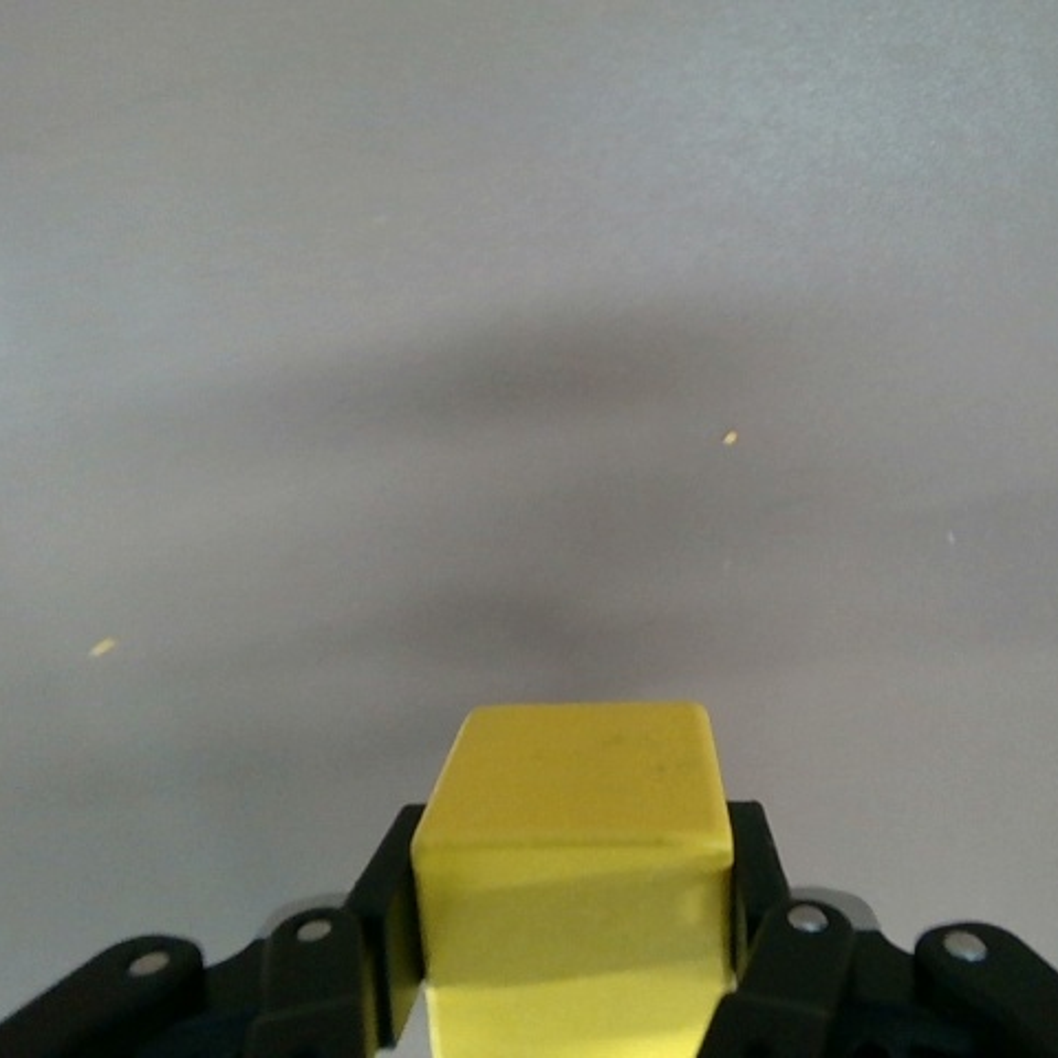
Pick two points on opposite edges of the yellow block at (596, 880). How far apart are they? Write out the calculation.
Real size ~ 4.5 cm
Endpoints: (417, 880), (728, 880)
Size in the image = 728 - 417 = 311 px
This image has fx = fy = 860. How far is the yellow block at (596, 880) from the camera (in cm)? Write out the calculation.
Distance = focal length * real size / size in the image = 860 * 4.5 / 311 = 12.4 cm
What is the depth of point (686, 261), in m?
0.268
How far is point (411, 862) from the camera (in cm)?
13.2
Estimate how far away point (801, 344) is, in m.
0.274
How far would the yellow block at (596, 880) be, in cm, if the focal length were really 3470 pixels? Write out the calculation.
Distance = focal length * real size / size in the image = 3470 * 4.5 / 311 = 50.2 cm
